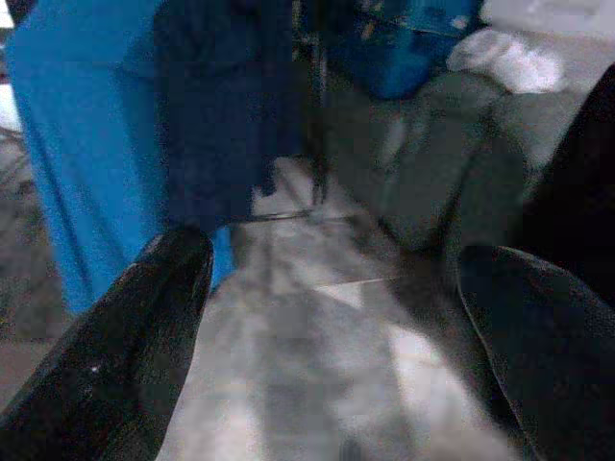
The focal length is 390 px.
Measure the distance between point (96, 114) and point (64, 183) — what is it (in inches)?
4.28

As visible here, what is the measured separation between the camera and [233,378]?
33.00 inches

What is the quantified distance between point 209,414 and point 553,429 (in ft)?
2.71

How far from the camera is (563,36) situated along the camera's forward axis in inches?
32.64

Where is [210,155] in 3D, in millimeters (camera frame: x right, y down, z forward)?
(-151, -114, 585)

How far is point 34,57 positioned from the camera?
0.47m

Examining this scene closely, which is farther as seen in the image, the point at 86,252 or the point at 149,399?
the point at 86,252

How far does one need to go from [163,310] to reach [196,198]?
541 millimetres

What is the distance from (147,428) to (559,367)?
70 millimetres

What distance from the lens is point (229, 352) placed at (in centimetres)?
87.9

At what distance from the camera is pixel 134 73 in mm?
531

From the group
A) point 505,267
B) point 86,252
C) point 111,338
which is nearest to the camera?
point 111,338

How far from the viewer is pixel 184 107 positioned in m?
0.52

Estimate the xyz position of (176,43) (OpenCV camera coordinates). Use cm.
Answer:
(-16.8, -23.5, 48.3)

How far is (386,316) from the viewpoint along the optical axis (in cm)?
102.3

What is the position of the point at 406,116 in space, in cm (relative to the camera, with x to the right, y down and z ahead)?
(25.2, -29.8, 101.2)

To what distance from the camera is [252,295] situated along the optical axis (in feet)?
3.31

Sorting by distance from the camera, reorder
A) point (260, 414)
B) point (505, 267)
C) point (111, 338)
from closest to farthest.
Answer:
1. point (111, 338)
2. point (505, 267)
3. point (260, 414)

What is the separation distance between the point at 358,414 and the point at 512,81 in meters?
0.78

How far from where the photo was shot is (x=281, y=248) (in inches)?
45.79

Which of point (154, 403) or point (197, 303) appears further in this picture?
point (197, 303)

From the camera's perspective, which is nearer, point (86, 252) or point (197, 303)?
point (197, 303)

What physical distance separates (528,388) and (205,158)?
0.56m
